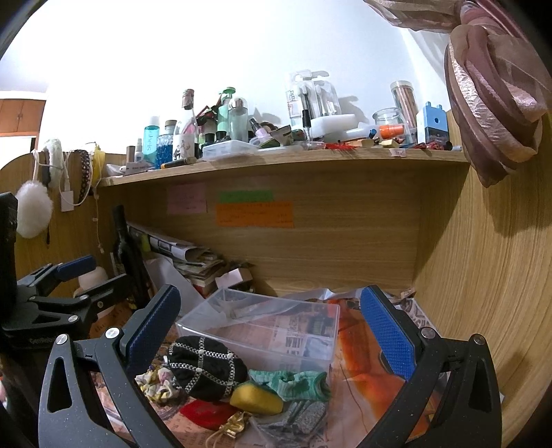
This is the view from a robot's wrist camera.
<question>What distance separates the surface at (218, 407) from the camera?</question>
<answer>About 202 mm</answer>
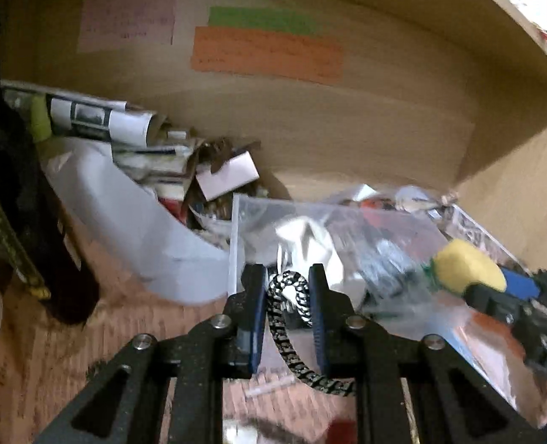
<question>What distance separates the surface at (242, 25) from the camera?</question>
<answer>About 259 mm</answer>
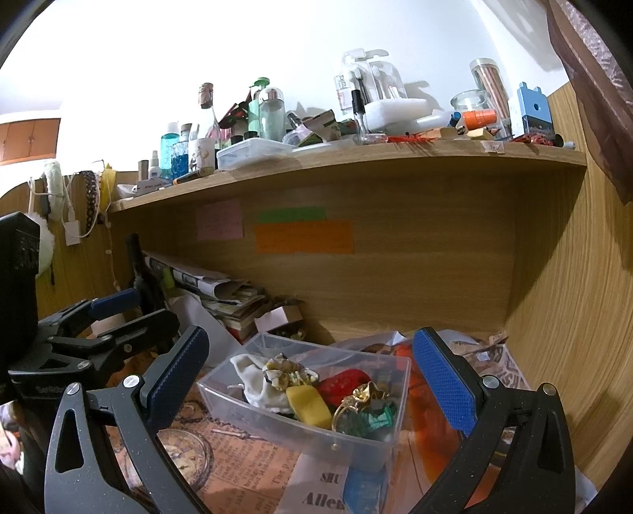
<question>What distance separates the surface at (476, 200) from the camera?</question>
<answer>About 342 mm</answer>
